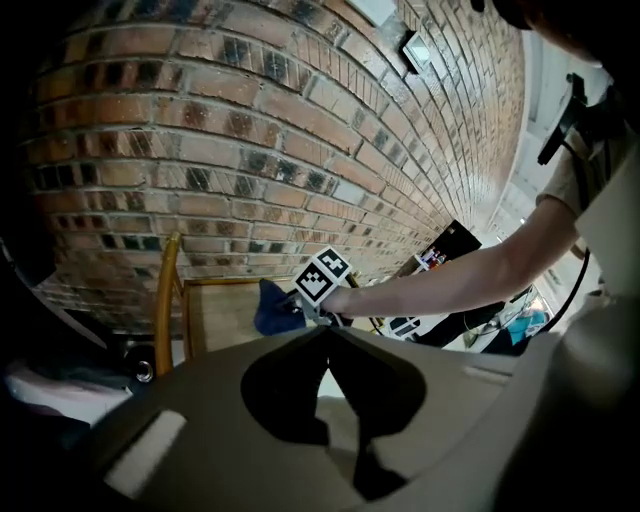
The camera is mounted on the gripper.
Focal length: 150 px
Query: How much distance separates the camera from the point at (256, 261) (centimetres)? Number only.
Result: 48.1
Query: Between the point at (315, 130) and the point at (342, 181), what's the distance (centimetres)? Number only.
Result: 15.8
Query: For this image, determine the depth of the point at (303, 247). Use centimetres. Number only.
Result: 53.6
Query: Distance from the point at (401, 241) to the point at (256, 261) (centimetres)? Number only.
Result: 84.7
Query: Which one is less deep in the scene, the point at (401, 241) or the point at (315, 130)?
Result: point at (315, 130)
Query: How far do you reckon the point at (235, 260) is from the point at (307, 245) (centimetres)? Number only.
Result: 24.8
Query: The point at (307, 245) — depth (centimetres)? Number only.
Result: 53.9
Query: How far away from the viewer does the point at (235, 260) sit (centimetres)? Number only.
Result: 43.4
